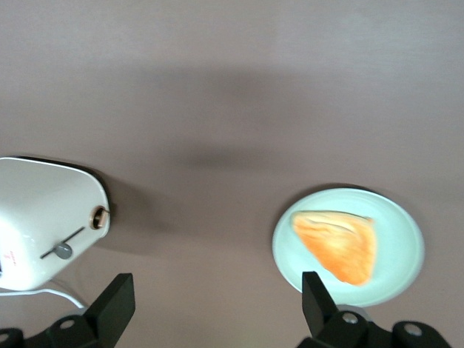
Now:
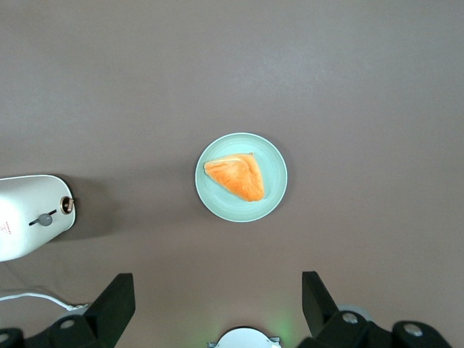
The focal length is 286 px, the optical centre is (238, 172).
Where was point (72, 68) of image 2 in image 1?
[133, 27]
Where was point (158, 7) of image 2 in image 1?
out of view
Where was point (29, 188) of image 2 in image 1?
[52, 197]
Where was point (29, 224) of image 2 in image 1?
[41, 257]
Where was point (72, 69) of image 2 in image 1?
[133, 30]
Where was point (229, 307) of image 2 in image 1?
out of view
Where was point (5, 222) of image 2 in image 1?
[9, 251]
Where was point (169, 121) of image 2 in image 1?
[259, 141]
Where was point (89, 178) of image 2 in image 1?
[132, 184]
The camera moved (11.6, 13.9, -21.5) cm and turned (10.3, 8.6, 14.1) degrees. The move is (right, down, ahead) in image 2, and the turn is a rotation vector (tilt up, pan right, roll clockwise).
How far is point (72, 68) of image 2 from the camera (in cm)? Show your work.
In image 1: (133, 27)
Lens distortion: small
Corrected for the turn = (133, 27) rotated by (-10.3, -8.6, -14.1) degrees = (63, 113)
Parallax in y = 113 − 68 = 45 px
Pixels from centre = 113 − 172 = -59 px
Depth = (focal length × move down − pixels from centre × move ahead) ÷ parallax = (286 × 13.9 − (-59) × (-21.5)) ÷ 45 = (3975.4 − 1268.5) ÷ 45 = 2706.9 ÷ 45 = 60.2 cm
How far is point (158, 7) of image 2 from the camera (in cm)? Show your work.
In image 1: out of view, so can't triangulate
Depth ≈ 57.1 cm
